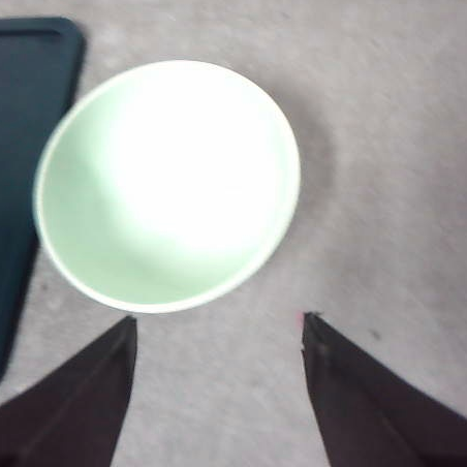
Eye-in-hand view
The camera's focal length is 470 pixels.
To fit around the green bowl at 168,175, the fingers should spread 13.7 cm.
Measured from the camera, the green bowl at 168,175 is 30.2 cm away.
